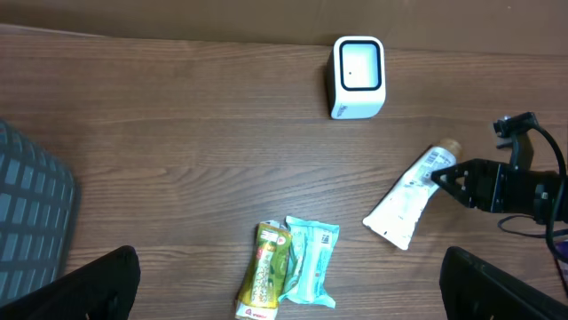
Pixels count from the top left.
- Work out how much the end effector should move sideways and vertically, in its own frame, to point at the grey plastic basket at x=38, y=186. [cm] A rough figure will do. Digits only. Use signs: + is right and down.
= (-28, 10)
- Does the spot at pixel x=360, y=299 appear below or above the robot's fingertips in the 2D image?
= below
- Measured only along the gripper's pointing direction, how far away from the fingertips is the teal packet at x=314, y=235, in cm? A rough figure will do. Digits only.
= 28
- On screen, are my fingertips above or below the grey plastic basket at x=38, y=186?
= below
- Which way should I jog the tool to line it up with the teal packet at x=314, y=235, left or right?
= right
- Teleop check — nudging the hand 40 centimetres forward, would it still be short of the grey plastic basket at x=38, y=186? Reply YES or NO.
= NO
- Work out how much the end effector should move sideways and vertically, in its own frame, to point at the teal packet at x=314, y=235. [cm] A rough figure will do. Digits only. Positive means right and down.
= (4, 23)
